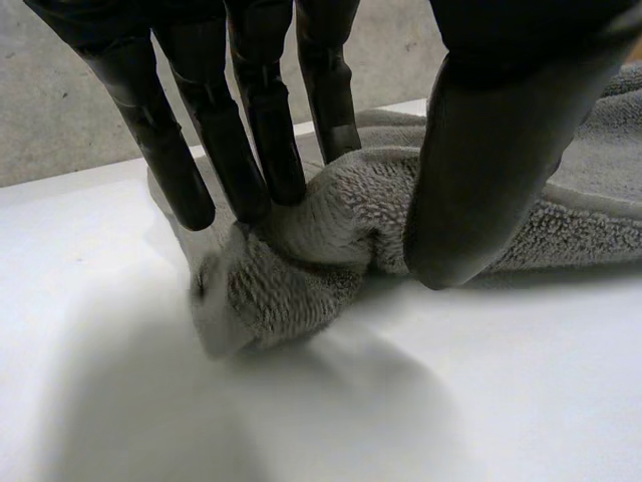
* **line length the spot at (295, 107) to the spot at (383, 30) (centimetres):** 24
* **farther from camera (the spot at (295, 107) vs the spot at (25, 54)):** spot at (295, 107)
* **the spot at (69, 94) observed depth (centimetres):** 53
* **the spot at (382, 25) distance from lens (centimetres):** 75
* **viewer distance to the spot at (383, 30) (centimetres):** 76
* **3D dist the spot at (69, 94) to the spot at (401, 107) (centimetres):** 56
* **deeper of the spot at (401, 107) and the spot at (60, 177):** spot at (401, 107)
